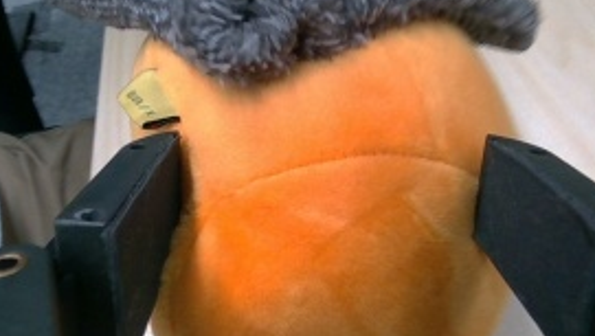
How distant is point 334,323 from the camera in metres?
0.10

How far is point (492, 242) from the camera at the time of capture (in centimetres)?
9.1

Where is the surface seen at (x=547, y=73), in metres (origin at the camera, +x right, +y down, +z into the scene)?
(0.123, -0.047, 0.235)

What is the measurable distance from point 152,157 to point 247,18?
0.109ft

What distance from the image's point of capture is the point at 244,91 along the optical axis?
10.4cm

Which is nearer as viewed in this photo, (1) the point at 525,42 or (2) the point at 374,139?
(2) the point at 374,139

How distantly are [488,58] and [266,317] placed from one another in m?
0.20

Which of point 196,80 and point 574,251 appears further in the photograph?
point 196,80

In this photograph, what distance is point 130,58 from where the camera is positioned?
260 millimetres

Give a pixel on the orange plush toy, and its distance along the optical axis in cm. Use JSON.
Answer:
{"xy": [334, 238], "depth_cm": 9.3}

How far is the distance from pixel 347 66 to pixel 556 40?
19.3 centimetres

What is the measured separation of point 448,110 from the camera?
96 millimetres

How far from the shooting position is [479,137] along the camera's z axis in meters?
0.10

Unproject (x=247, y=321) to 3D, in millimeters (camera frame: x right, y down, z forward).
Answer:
(-9, 27, 86)

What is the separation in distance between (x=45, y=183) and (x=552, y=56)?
0.32 metres

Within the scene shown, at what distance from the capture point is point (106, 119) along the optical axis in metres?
0.24

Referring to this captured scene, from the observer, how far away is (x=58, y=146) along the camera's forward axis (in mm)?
339

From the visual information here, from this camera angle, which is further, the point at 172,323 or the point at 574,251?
the point at 172,323
